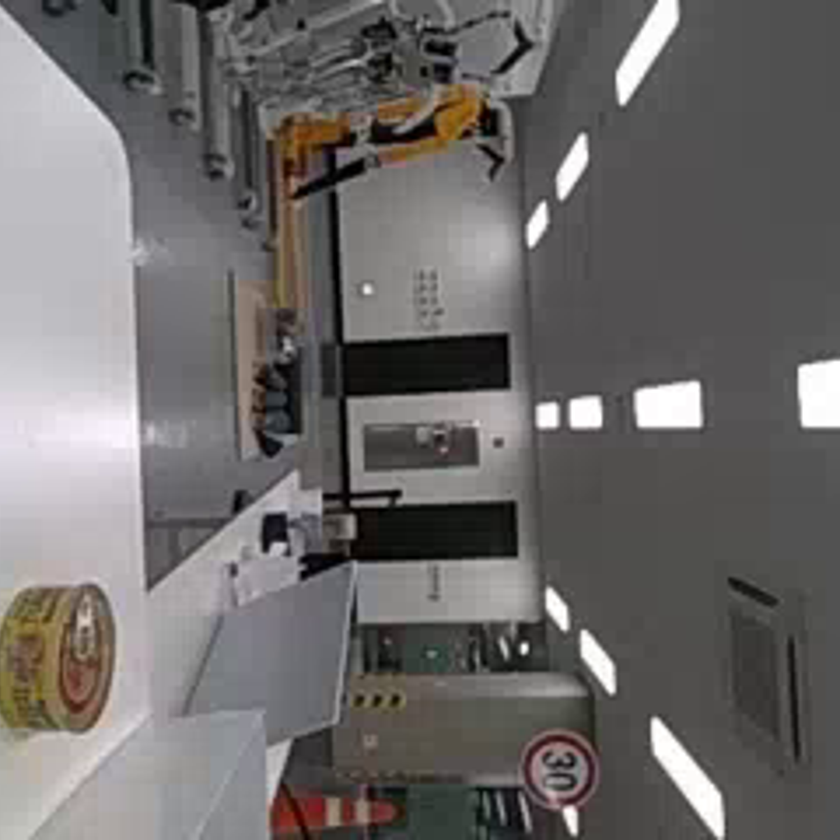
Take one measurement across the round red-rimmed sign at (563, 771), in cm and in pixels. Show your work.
Physical size: about 42.8 cm
Endpoints: (523, 771), (596, 771)
Size in the image = 596 - 523 = 73 px
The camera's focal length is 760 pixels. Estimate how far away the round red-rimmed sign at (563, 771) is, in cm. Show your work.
Depth = focal length * physical size / size in the image = 760 * 42.8 / 73 = 445.6 cm
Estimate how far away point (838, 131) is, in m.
3.053
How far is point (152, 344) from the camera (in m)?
3.301
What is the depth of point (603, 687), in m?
7.136
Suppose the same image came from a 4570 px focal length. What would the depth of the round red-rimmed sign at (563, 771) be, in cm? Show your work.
Depth = focal length * physical size / size in the image = 4570 * 42.8 / 73 = 2679.4 cm
